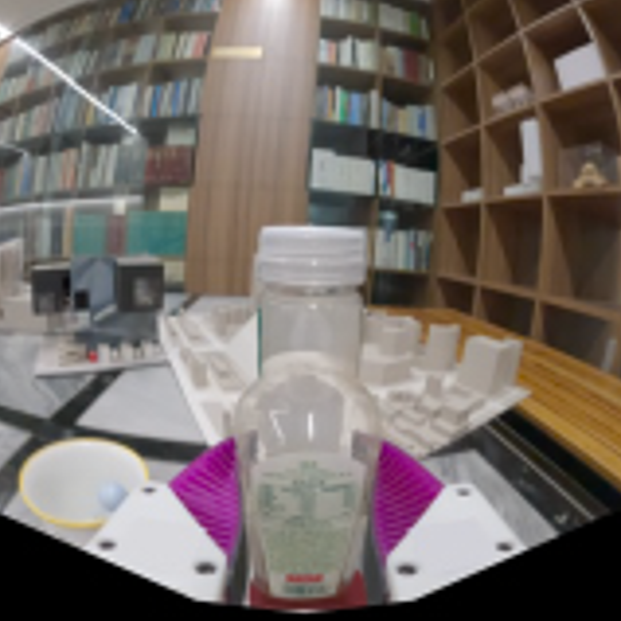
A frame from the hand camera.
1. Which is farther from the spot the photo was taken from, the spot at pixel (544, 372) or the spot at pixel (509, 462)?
The spot at pixel (544, 372)
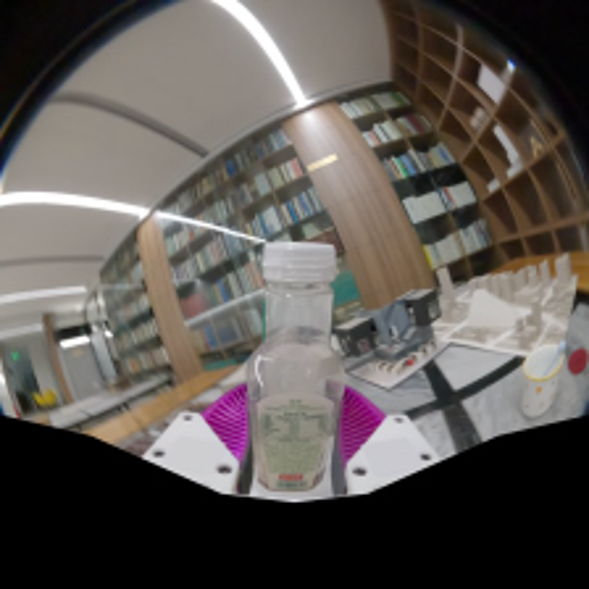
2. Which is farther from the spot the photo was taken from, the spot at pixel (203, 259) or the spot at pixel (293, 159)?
The spot at pixel (203, 259)
